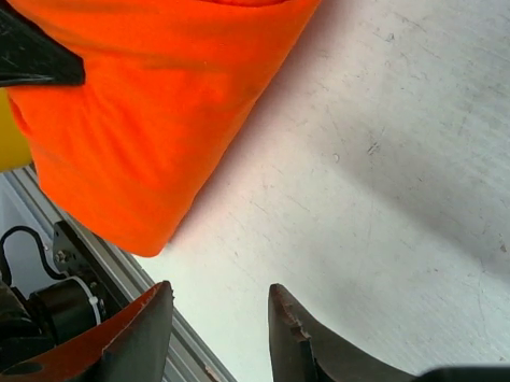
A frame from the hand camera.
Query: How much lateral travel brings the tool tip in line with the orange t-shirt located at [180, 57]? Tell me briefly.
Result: Close to 1.4 cm left.
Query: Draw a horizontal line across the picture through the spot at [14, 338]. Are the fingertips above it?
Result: Yes.
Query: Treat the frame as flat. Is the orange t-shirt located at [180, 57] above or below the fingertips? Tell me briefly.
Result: The orange t-shirt located at [180, 57] appears above the fingertips in the frame.
